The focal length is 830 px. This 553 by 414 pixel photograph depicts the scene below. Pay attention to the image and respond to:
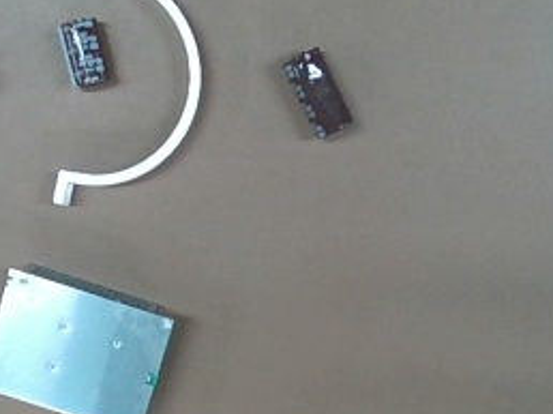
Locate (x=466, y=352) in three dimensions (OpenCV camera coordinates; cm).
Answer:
(14.8, 11.6, 66.4)

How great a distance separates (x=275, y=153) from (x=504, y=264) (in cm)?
19.7

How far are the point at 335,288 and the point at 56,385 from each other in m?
0.229

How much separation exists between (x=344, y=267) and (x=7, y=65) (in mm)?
302

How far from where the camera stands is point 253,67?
25.11 inches

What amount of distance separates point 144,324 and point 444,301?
0.768 ft

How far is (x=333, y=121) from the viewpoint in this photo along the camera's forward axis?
62.1 centimetres

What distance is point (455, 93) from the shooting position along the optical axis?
0.646 meters

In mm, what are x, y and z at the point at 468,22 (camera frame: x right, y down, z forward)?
(140, -135, 642)

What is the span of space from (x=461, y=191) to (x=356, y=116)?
0.099 m

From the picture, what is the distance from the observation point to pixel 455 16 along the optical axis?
641 millimetres

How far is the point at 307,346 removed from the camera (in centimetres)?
65.9

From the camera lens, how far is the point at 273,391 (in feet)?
2.169

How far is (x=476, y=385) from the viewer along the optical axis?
2.188ft

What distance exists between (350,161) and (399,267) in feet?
0.296

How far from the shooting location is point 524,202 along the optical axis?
655 millimetres

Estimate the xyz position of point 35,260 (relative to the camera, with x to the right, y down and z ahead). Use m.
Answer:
(-0.192, 0.043, 0.645)

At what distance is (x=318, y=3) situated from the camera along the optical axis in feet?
2.085
